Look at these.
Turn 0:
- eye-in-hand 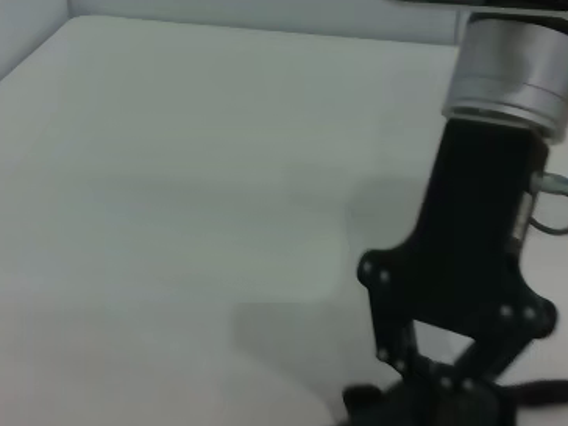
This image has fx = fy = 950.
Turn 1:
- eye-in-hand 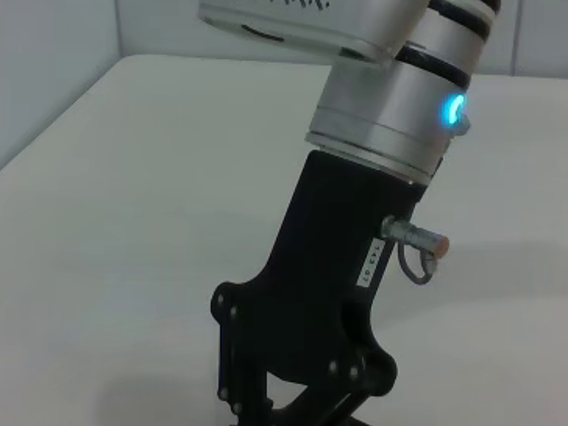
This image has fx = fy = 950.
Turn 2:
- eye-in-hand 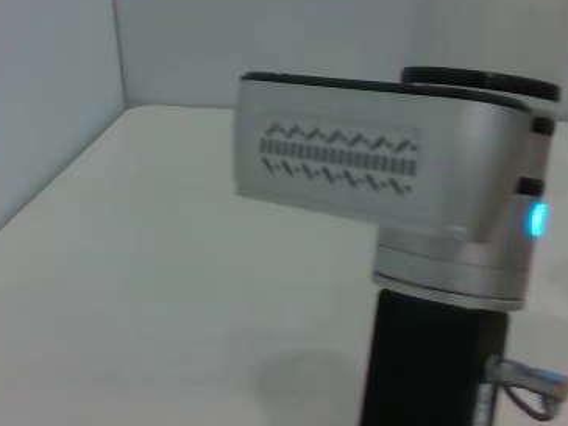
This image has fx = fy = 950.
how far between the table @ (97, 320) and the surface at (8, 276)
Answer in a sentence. The Euclidean distance from the table @ (97, 320) to the surface at (8, 276) measures 97 mm.
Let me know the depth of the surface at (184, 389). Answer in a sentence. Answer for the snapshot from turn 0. The distance from the camera to the surface at (184, 389) is 521 mm.
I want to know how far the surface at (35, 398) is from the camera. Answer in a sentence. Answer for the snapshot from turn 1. The camera is separated from the surface at (35, 398) by 532 mm.
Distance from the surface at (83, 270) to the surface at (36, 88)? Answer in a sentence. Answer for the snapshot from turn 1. The vector from the surface at (36, 88) to the surface at (83, 270) has a length of 243 mm.
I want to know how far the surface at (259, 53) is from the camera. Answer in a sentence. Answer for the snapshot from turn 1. The surface at (259, 53) has a depth from the camera of 974 mm.
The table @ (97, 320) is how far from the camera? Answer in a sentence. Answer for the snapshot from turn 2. The range from the camera to the table @ (97, 320) is 638 mm.
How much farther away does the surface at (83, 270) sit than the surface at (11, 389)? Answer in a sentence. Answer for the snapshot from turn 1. Relative to the surface at (11, 389), the surface at (83, 270) is further back by 106 mm.
